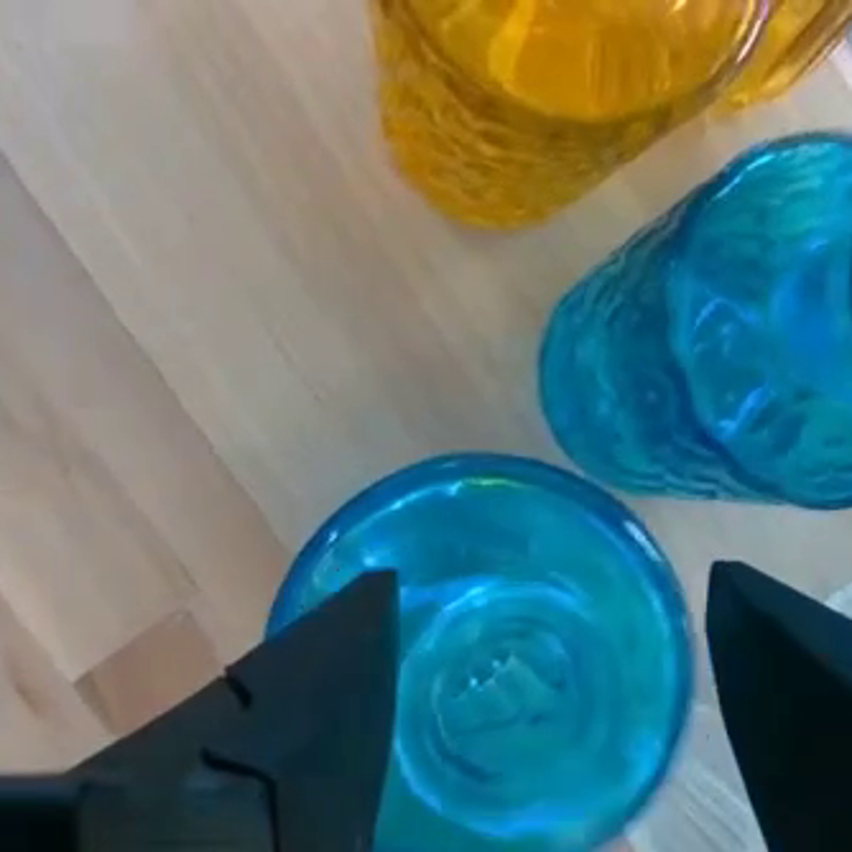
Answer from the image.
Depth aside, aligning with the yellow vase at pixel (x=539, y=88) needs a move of 0 millimeters left and 66 millimeters up.
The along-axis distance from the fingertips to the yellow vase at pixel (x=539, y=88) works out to 55 millimeters.
